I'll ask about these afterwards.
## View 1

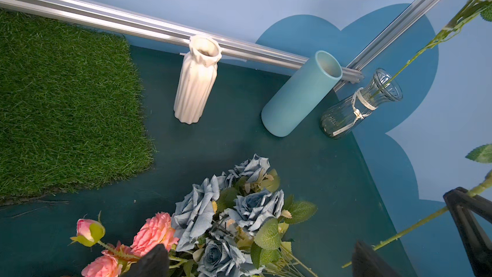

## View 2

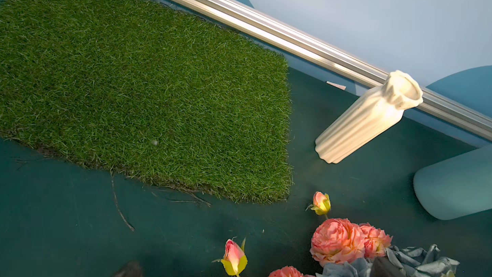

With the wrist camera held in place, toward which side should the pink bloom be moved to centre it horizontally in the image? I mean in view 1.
right
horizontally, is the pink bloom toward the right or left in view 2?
right
